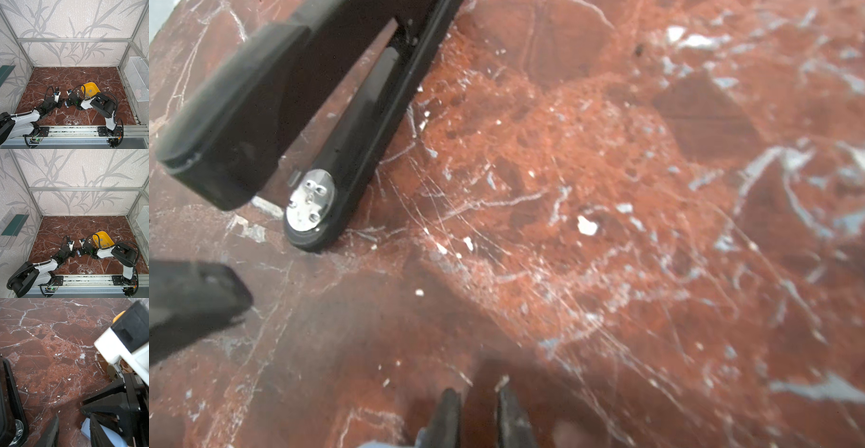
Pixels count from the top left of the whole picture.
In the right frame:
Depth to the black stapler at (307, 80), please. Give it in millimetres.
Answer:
It's roughly 110 millimetres from the lens.
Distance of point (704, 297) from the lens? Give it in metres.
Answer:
Maybe 0.094 metres.
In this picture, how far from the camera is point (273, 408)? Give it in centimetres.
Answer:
Roughly 12.4 centimetres from the viewpoint.
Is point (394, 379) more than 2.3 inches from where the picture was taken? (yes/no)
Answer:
yes
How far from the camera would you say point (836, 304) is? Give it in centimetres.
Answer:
It's roughly 8.7 centimetres from the lens.
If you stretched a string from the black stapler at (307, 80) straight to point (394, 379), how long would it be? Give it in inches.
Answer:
I get 4.2 inches.
